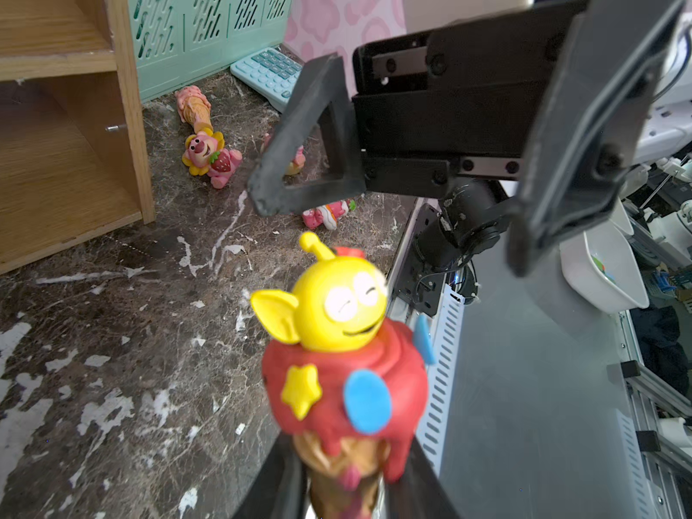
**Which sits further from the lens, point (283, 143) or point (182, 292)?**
Point (182, 292).

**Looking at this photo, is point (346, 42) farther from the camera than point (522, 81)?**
Yep.

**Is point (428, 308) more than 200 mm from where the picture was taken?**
Yep.

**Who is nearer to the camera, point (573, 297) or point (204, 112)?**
Point (204, 112).

